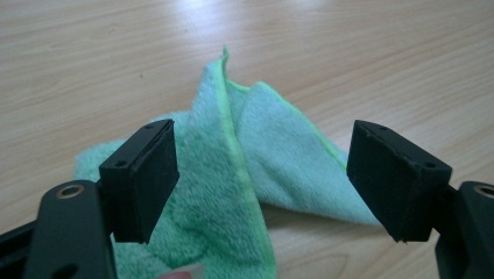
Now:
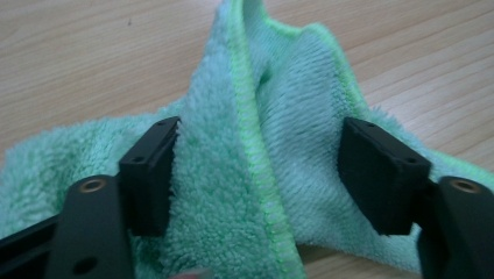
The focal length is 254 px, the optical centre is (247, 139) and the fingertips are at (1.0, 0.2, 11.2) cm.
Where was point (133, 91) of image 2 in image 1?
[146, 121]
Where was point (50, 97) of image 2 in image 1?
[86, 126]
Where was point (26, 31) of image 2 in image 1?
[66, 82]
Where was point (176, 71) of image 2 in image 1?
[175, 108]
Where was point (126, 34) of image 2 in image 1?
[139, 83]
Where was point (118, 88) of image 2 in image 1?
[135, 120]
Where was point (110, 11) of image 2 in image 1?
[127, 67]
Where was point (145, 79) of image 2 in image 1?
[153, 114]
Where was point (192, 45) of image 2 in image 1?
[186, 91]
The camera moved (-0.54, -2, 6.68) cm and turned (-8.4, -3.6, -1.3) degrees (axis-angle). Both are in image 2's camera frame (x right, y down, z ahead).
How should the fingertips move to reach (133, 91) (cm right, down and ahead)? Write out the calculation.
Match in image 1: (146, 121)
Lens distortion: small
With the camera's turn undone = (146, 121) rotated by (8.4, 3.6, 1.3) degrees = (163, 82)
Parallax in x = 163 − 133 = 30 px
Pixels from centre = 163 − 247 = -84 px
Depth = (focal length × move right − pixels from centre × move ahead) / parallax = (254 × (-0.54) − (-84) × 6.68) / 30 = (-137.16 − (-561.12)) / 30 = 423.96 / 30 = 14.1 cm
Right of the camera = (x − centre x) × depth / focal length = (133 − 247) × 14.1 / 254 = -6.3 cm
Down from the camera = (y − centre y) × depth / focal length = (91 − 139) × 14.1 / 254 = -2.7 cm
Offset = (right, down, depth) − fingertips = (-6.3, -2.7, 14.1) − (1.0, 0.2, 11.2) = (-7.3, -2.9, 2.9) cm
Is that point where the fingertips would close? no
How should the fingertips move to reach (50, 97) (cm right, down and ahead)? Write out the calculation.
Match in image 1: (86, 126)
Lens distortion: small
With the camera's turn undone = (86, 126) rotated by (8.4, 3.6, 1.3) degrees = (106, 86)
Parallax in x = 106 − 50 = 56 px
Pixels from centre = 106 − 247 = -141 px
Depth = (focal length × move right − pixels from centre × move ahead) / parallax = (254 × (-0.54) − (-141) × 6.68) / 56 = (-137.16 − (-941.88)) / 56 = 804.72 / 56 = 14.4 cm
Right of the camera ≈ -11.3 cm
Down from the camera ≈ -2.5 cm
Offset = (right, down, depth) − fingertips = (-11.3, -2.5, 14.4) − (1.0, 0.2, 11.2) = (-12.3, -2.7, 3.2) cm
Is that point where the fingertips would close? no
